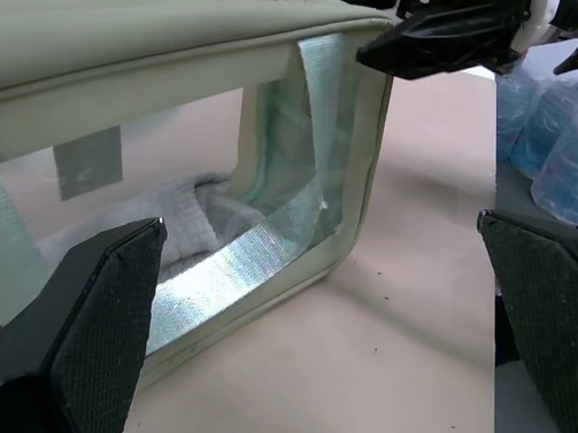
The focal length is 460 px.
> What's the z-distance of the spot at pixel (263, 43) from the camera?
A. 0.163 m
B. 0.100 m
A. 0.163 m
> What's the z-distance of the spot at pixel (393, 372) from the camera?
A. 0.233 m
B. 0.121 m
A. 0.233 m
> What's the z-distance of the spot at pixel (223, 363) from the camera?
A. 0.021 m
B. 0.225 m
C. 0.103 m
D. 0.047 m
B. 0.225 m
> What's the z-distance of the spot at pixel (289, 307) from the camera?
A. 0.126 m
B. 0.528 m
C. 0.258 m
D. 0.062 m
C. 0.258 m
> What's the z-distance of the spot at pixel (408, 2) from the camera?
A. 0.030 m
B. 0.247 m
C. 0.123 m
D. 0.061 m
B. 0.247 m
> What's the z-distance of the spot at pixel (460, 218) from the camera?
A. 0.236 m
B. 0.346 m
B. 0.346 m
